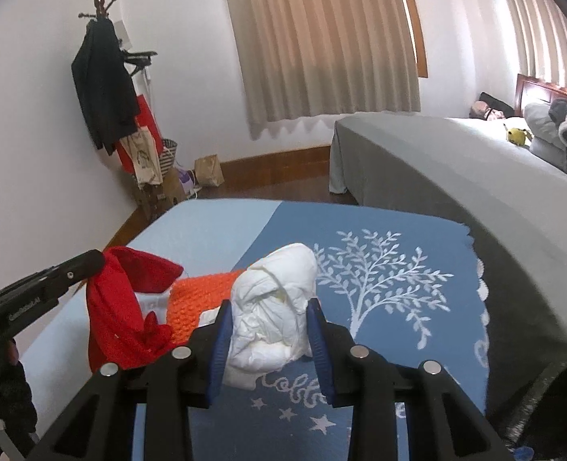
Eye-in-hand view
How far back from the lens is the point at column 336, row 251?
a. 0.453 meters
b. 0.321 meters
Answer:
b.
What's the 3D distance the orange knit @ column 199, row 298 to the crumpled white tissue wad @ column 276, row 314?
a. 0.296 meters
b. 0.159 meters
Answer:
b.
Tell me how far into the scene the point at column 163, row 205 sits, measured from the camera.
a. 0.920 meters
b. 1.575 meters
Answer:
b.
How far back from the lens is the point at column 139, row 74?
a. 1.463 meters
b. 2.848 meters
Answer:
a.
Depth-wise, how much farther is the orange knit @ column 199, row 298 than the crumpled white tissue wad @ column 276, row 314?
a. 0.130 meters
b. 0.090 meters
Answer:
a.
